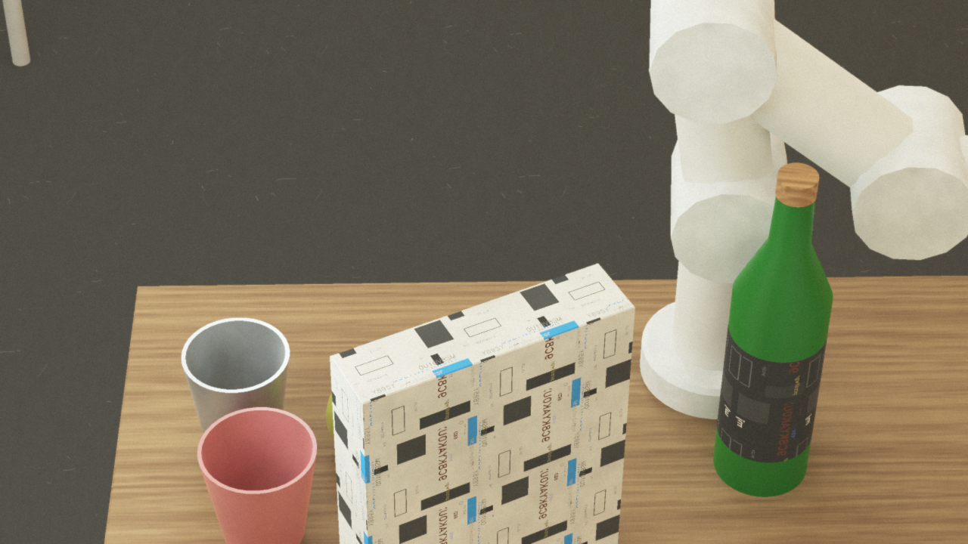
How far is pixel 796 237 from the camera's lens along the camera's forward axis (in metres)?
1.62

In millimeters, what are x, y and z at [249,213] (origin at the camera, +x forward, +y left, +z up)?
(3277, 347, 87)

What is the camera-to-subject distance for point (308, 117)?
3450mm

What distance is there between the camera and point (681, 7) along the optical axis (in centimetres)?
160.4

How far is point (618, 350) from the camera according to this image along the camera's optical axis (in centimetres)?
155.3

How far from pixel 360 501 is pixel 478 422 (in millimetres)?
99

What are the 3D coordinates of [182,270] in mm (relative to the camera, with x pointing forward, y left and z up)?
(3182, 433, 3)

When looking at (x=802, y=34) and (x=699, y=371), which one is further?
(x=802, y=34)

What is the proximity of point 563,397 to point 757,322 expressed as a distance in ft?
0.60

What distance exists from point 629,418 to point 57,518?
1.21m

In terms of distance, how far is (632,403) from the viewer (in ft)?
6.06

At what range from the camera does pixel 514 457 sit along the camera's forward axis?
1571mm

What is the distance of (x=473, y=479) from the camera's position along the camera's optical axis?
5.130ft

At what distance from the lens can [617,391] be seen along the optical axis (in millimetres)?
1580

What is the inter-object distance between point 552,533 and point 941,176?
15.42 inches

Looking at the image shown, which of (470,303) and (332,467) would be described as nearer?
(332,467)

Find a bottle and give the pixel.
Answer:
(775, 349)

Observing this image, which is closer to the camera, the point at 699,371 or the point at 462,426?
the point at 462,426
